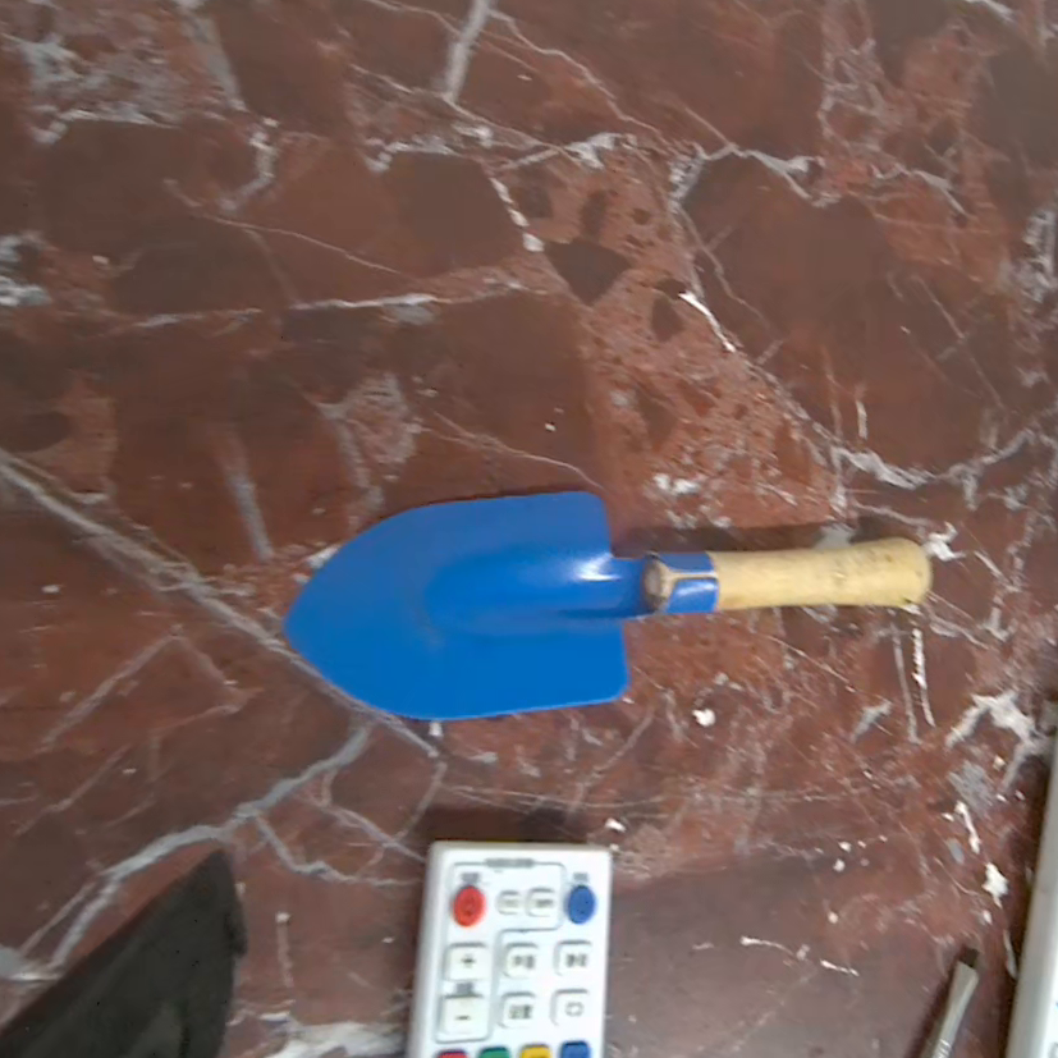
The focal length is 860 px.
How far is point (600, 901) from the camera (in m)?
0.235
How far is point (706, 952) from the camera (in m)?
0.259
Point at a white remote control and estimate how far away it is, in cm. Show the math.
Pixel: (511, 980)
Opposite edges: (412, 1018), (602, 1030)
Apparent size = √((602 - 412)² + (1030 - 1018)²) = 190 px
Physical size ≈ 4.9 cm
Distance = focal length · physical size / apparent size = 860 · 4.9 / 190 = 22.2 cm
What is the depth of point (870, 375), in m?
0.349
